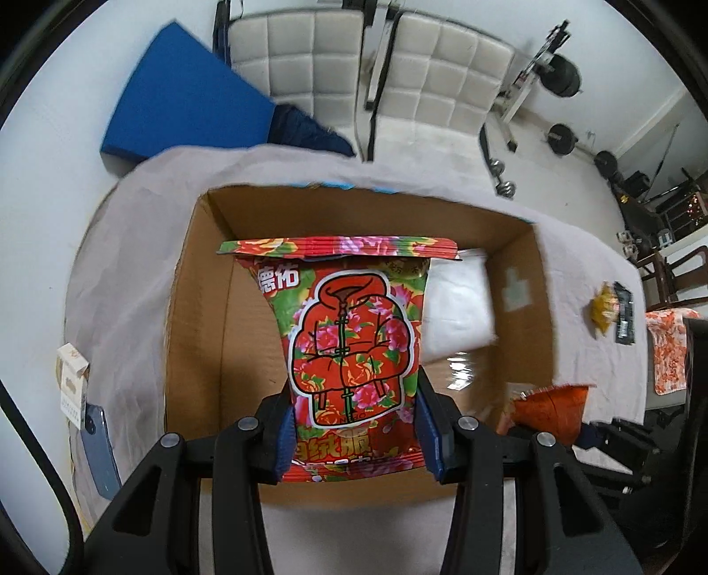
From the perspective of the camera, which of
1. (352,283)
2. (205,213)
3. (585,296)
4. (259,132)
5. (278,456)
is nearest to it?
(278,456)

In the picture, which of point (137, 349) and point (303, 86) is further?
point (303, 86)

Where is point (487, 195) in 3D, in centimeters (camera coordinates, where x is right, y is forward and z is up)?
(19.9, 35.4, 15.7)

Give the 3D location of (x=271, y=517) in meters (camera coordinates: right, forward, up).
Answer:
(-0.095, 0.222, -0.247)

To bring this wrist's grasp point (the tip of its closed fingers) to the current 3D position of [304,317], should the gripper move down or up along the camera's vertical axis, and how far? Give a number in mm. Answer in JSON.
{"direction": "up", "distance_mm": 28}

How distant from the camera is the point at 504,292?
0.941 ft

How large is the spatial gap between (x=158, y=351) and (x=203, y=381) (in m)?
0.083

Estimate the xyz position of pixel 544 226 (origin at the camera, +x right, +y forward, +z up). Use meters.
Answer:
(0.311, 0.358, 0.121)

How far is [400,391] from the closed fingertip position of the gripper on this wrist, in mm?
35

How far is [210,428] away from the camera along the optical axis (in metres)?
0.220

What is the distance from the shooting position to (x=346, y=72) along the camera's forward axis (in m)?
0.561

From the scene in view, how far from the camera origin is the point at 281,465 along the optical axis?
7.0cm

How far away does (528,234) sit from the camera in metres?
0.243

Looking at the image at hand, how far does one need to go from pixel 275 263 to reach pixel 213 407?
0.705 ft

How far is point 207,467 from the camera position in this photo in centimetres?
6.1

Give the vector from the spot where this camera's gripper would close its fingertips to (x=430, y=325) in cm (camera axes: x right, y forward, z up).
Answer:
(6.9, 11.3, 1.0)

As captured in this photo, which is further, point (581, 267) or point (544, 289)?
point (581, 267)

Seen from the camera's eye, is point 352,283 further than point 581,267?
No

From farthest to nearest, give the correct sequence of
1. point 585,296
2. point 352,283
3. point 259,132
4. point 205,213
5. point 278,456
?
point 259,132, point 585,296, point 205,213, point 352,283, point 278,456

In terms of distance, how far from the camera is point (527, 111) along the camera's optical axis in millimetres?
1527

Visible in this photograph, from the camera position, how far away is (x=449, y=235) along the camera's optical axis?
0.273 meters

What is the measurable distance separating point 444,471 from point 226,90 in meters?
0.692

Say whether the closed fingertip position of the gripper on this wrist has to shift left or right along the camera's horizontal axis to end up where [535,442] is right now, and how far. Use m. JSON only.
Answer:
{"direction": "right", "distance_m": 0.056}

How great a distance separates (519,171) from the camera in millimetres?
1373

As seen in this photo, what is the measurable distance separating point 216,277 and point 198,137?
1.226ft

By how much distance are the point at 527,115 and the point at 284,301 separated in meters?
2.610

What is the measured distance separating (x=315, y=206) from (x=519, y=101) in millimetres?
2025
